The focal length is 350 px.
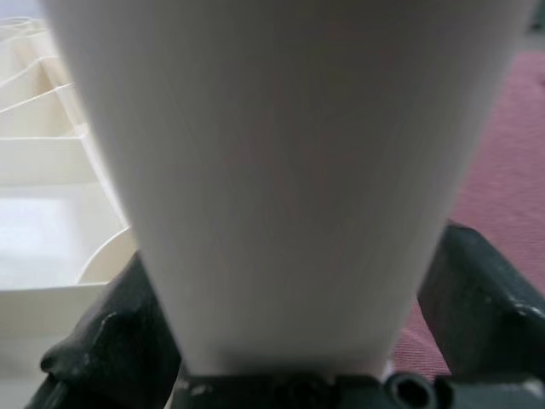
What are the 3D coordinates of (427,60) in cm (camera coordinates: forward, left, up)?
(4.0, -1.8, 1.6)

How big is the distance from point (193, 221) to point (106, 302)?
0.083ft

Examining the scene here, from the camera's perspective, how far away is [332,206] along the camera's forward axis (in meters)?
0.05

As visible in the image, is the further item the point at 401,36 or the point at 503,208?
the point at 503,208

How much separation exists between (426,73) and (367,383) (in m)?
0.04

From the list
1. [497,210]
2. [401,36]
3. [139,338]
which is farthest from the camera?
[497,210]

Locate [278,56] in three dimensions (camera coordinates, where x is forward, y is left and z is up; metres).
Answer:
(0.039, 0.000, 0.016)

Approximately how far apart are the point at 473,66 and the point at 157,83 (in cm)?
3.8

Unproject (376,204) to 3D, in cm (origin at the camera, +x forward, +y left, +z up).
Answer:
(4.9, -1.4, -0.1)

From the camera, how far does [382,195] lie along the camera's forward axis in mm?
48

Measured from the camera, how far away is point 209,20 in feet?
0.12

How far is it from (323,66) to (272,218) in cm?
2.2

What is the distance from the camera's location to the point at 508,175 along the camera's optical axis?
0.25 meters

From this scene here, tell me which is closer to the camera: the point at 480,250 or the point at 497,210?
the point at 480,250

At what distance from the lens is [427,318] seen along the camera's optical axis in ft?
0.25

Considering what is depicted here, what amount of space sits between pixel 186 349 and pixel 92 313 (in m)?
0.02

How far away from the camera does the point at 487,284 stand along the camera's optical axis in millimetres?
62

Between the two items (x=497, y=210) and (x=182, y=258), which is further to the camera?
(x=497, y=210)

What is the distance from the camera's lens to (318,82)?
0.04m

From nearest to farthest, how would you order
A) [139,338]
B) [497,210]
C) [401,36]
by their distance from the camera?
[401,36] → [139,338] → [497,210]

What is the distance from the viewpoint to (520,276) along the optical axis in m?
0.06

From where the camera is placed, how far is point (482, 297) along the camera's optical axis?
2.43 inches

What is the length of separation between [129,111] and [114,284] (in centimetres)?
3.6
